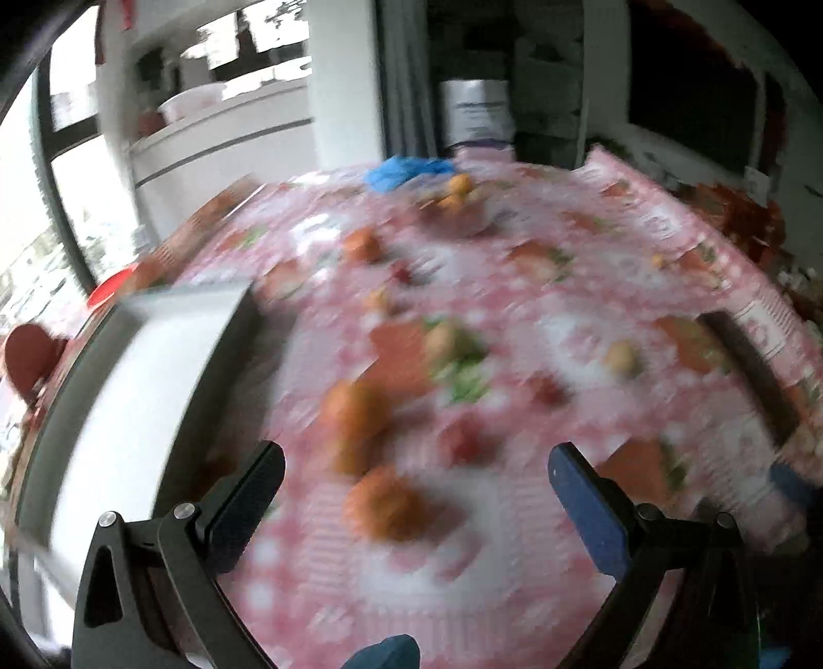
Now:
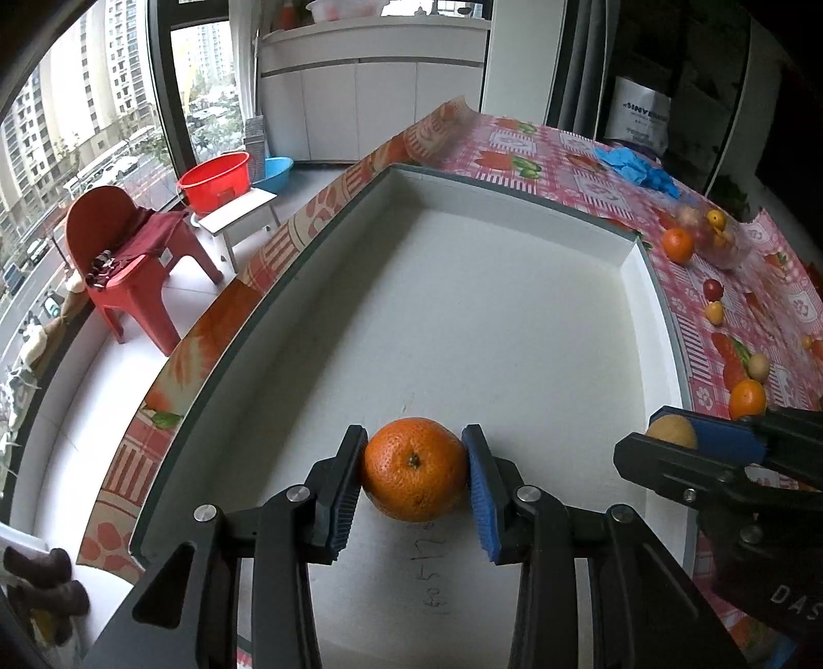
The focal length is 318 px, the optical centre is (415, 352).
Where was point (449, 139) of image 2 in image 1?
[209, 234]
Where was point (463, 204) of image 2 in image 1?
[156, 311]
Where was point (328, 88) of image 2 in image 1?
[192, 184]
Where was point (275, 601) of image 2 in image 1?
on the gripper
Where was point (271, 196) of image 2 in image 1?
hidden
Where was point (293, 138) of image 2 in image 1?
hidden
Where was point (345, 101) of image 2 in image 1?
[209, 191]
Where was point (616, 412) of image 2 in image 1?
hidden
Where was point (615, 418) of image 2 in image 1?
hidden
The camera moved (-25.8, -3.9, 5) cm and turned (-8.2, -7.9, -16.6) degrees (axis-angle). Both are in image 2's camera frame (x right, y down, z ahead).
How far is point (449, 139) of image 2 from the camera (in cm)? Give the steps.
Match in image 1: (209, 234)
Lens distortion: too large to triangulate
Depth ≈ 38.1 cm
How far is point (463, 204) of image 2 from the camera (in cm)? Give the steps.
Match in image 1: (156, 311)
Lens distortion: too large to triangulate
Depth ≈ 23.5 cm
